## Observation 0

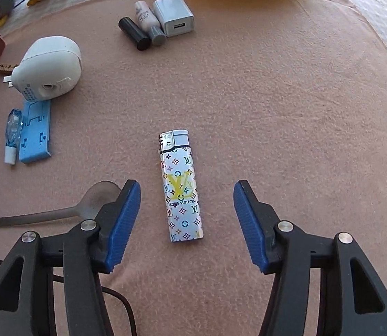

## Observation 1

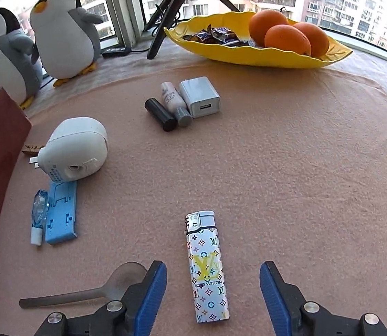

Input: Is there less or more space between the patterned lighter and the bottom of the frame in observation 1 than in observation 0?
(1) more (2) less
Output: (2)
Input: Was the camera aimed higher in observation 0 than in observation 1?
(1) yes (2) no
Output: (2)
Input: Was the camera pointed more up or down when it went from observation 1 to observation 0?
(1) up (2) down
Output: (2)
